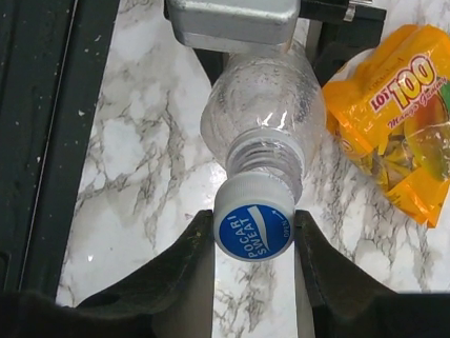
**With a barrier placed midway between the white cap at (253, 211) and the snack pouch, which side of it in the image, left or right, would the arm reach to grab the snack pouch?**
right

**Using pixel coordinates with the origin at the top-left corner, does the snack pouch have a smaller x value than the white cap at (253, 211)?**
no

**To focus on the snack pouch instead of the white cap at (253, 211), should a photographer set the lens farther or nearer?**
farther

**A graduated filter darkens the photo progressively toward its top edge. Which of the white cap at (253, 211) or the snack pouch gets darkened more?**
the snack pouch

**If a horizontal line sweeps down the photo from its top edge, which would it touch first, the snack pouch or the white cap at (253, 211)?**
the snack pouch

